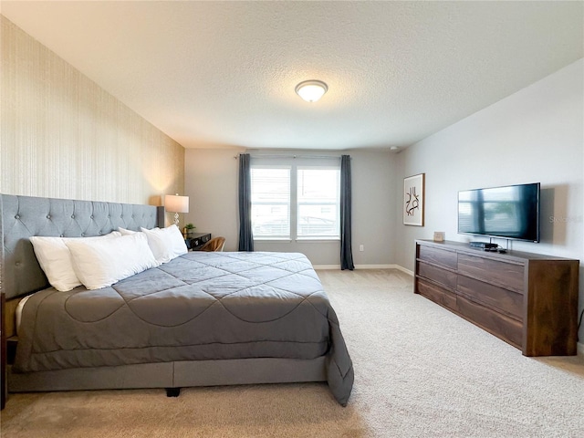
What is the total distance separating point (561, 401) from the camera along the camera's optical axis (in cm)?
153

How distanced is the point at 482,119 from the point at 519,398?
2.97 metres

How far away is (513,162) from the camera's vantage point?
2639 mm

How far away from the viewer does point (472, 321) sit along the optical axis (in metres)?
2.60

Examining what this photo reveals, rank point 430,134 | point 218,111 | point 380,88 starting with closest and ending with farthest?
point 380,88, point 218,111, point 430,134

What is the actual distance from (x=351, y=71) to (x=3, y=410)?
3411 mm

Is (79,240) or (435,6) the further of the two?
(79,240)

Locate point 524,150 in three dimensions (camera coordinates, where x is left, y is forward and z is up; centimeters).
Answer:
(-245, 252, 73)

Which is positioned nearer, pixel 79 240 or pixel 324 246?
pixel 79 240

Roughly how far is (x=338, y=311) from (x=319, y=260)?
2225mm

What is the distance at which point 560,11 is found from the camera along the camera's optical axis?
1555 mm

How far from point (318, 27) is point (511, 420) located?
275 centimetres

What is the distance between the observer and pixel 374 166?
5078mm

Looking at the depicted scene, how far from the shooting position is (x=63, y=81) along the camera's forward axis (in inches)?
80.8

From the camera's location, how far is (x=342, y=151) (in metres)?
4.98

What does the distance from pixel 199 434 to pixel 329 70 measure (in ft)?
9.16

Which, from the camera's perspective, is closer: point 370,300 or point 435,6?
point 435,6

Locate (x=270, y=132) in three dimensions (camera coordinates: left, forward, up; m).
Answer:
(0.35, 3.86, 1.39)

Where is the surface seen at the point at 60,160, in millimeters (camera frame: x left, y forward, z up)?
(1974, 2043, 502)

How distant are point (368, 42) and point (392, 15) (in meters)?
0.26

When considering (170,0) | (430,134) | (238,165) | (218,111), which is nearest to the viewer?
(170,0)

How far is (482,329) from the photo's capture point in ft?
8.07

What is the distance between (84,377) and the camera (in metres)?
1.50
